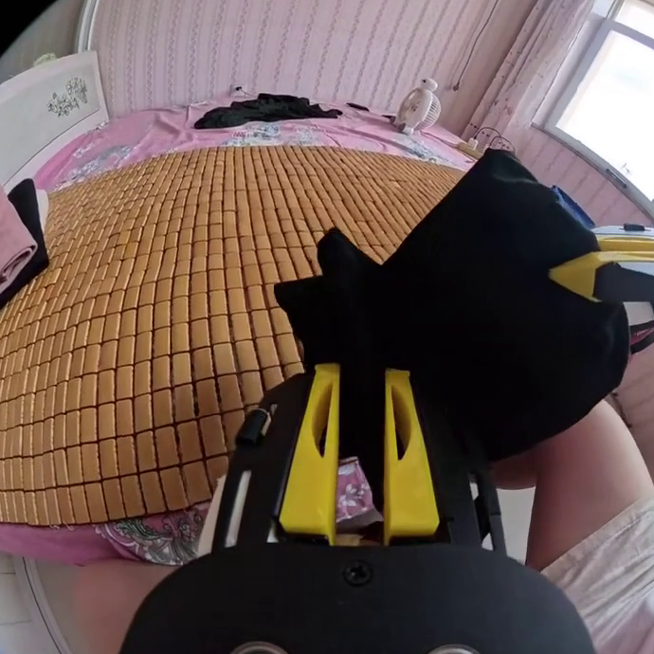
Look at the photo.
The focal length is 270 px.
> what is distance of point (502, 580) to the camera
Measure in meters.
0.031 meters.
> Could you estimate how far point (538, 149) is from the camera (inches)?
65.5 inches.
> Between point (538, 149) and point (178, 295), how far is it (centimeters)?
295.9 centimeters.
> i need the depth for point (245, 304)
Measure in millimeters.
439 millimeters.
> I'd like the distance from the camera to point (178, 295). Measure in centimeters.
42.9 centimeters.
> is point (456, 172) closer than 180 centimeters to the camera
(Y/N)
Y.
